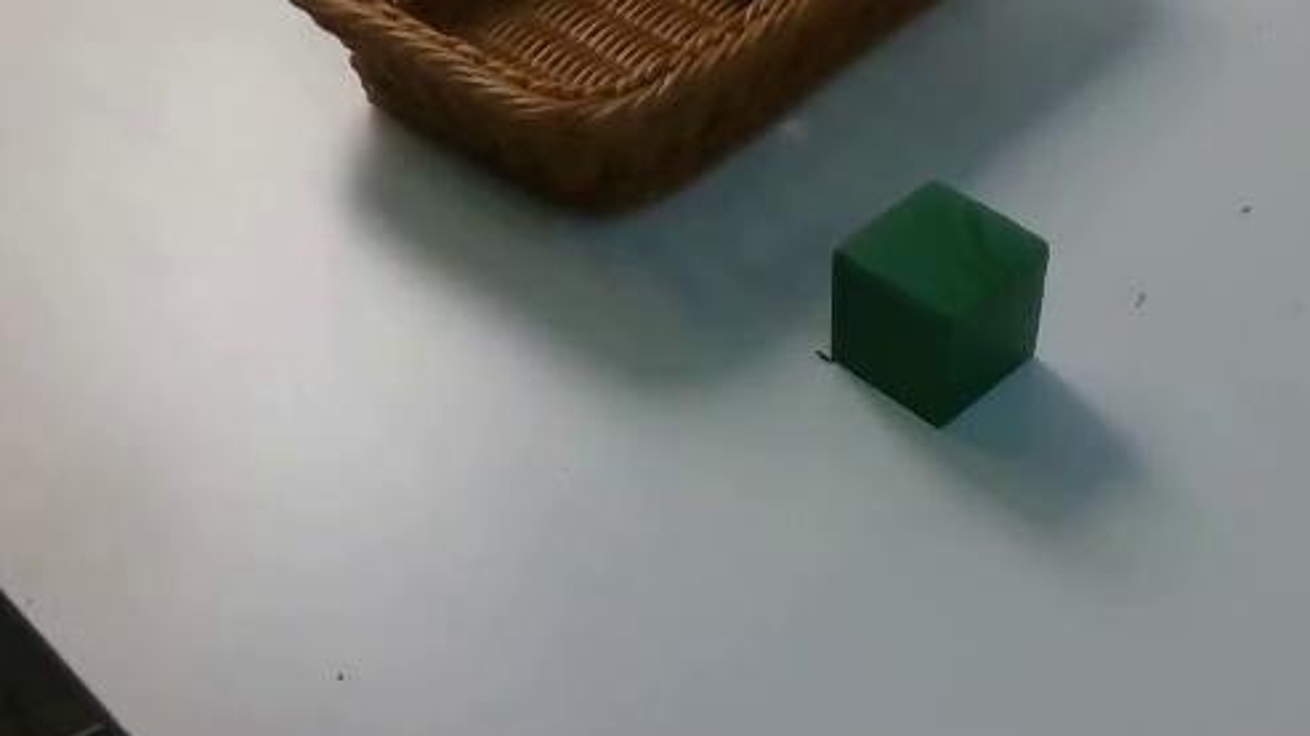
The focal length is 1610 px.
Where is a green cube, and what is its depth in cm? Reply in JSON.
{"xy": [941, 277], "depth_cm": 50.0}
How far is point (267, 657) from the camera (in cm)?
47.5
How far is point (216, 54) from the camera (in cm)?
68.2
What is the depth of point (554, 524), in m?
0.505
